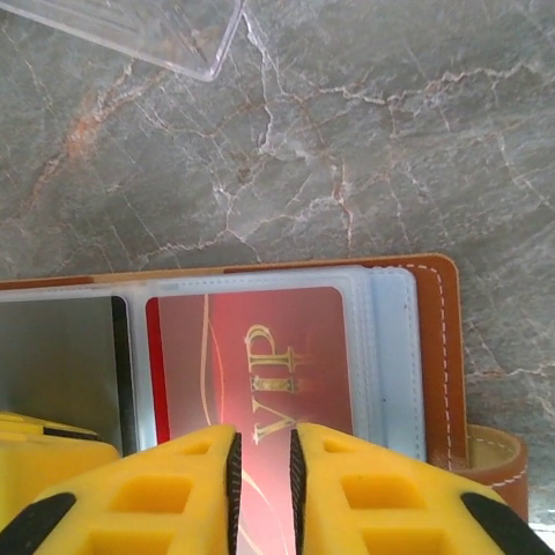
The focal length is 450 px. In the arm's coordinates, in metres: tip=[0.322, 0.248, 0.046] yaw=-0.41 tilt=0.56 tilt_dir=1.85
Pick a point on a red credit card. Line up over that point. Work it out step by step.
Red credit card: at (249, 347)
Going straight down, the gripper lands at: (290, 418)
Offset right in the picture ≈ -0.010 m
Offset up in the picture ≈ 0.016 m
Picture right, in the arm's axes = (cos(yaw), sin(yaw)) = (cos(-0.41), sin(-0.41)) = (0.917, -0.399)
Picture up, in the arm's axes = (-sin(yaw), cos(yaw)) = (0.399, 0.917)
Move = offset right × picture right + offset up × picture up = -0.010 × (0.917, -0.399) + 0.016 × (0.399, 0.917) = (-0.003, 0.019) m
Target = tip + move = (0.322, 0.248) + (-0.003, 0.019) = (0.319, 0.267) m
Distance to move = √((-0.003)² + 0.019²) = 0.019 m
Lined up before moving (within 0.02 m)? 0.019 < 0.02, so yes
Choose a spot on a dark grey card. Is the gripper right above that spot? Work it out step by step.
Dark grey card: at (41, 347)
Going straight down, the gripper lands at: (290, 418)
Offset right in the picture ≈ -0.076 m
Offset up in the picture ≈ 0.013 m
Picture right, in the arm's axes = (cos(yaw), sin(yaw)) = (cos(-0.41), sin(-0.41)) = (0.917, -0.399)
Picture up, in the arm's axes = (-sin(yaw), cos(yaw)) = (0.399, 0.917)
Move = offset right × picture right + offset up × picture up = -0.076 × (0.917, -0.399) + 0.013 × (0.399, 0.917) = (-0.065, 0.042) m
Target = tip + move = (0.322, 0.248) + (-0.065, 0.042) = (0.257, 0.290) m
Distance to move = √((-0.065)² + 0.042²) = 0.077 m
Lined up (within 0.02 m)? 0.077 ≥ 0.02, so no
